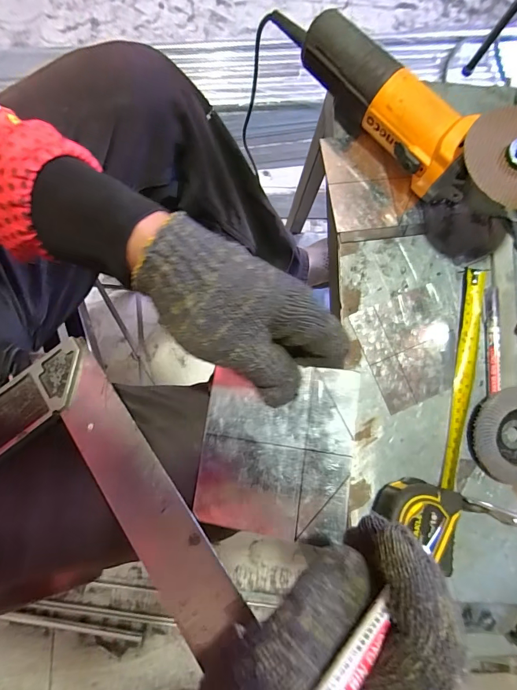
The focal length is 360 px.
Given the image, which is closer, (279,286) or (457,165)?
(279,286)

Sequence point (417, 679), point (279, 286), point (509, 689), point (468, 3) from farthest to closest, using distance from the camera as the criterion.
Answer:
point (468, 3) → point (509, 689) → point (279, 286) → point (417, 679)

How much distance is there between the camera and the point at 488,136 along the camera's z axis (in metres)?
0.317

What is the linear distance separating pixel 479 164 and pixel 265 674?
0.388 m

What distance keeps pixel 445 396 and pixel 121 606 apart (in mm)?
847

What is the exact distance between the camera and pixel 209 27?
3.371 feet

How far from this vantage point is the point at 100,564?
269 millimetres

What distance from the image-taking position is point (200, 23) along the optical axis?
102.6cm

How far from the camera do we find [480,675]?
80.5 centimetres

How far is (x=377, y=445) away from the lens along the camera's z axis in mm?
357

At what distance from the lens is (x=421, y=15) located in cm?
107.8

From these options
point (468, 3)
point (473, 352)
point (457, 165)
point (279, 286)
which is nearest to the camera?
point (279, 286)

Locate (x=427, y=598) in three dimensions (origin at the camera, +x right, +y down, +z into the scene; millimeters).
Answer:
(68, 101, 143)

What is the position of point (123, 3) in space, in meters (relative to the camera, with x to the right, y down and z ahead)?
(-0.378, -0.954, 1.000)

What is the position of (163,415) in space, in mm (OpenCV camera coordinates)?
(-72, 53, 271)

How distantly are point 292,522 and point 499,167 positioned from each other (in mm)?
339

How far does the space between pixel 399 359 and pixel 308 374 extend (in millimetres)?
170

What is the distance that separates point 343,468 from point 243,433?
69mm

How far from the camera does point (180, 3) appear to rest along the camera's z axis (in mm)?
1034

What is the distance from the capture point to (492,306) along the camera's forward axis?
37.6cm

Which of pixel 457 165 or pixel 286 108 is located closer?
pixel 457 165
